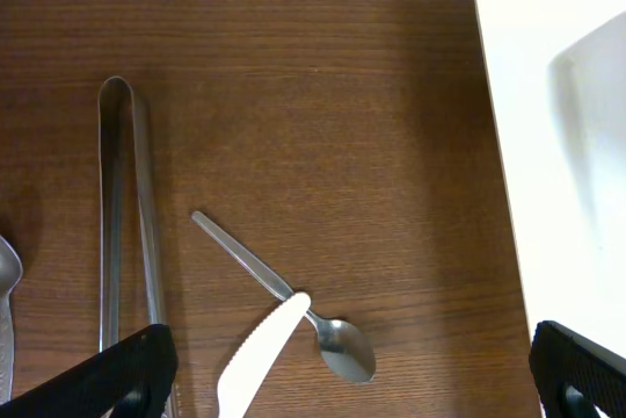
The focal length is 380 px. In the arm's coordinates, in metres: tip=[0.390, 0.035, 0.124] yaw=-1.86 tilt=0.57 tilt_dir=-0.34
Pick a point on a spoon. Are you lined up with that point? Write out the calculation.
Spoon: at (348, 354)
Where the gripper would land: (346, 292)
Offset right in the picture ≈ 0.001 m
Offset up in the picture ≈ -0.033 m
Picture right, in the arm's axes = (cos(yaw), sin(yaw)) = (cos(-1.86), sin(-1.86)) = (-0.285, -0.958)
Picture up, in the arm's axes = (-sin(yaw), cos(yaw)) = (0.958, -0.285)
Move = offset right × picture right + offset up × picture up = 0.001 × (-0.285, -0.958) + (-0.033) × (0.958, -0.285) = (-0.032, 0.008) m
Goal = tip + move = (0.390, 0.035) + (-0.032, 0.008) = (0.358, 0.043) m
Distance to move = √((-0.032)² + 0.008²) = 0.033 m
Lined up (within 0.02 m)? 0.033 ≥ 0.02, so no
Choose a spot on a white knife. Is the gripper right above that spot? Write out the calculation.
White knife: at (245, 372)
Where the gripper would land: (346, 292)
Offset right in the picture ≈ -0.058 m
Offset up in the picture ≈ -0.046 m
Picture right, in the arm's axes = (cos(yaw), sin(yaw)) = (cos(-1.86), sin(-1.86)) = (-0.285, -0.958)
Picture up, in the arm's axes = (-sin(yaw), cos(yaw)) = (0.958, -0.285)
Move = offset right × picture right + offset up × picture up = -0.058 × (-0.285, -0.958) + (-0.046) × (0.958, -0.285) = (-0.028, 0.069) m
Goal = tip + move = (0.390, 0.035) + (-0.028, 0.069) = (0.362, 0.104) m
Distance to move = √((-0.028)² + 0.069²) = 0.074 m
Lined up (within 0.02 m)? 0.074 ≥ 0.02, so no
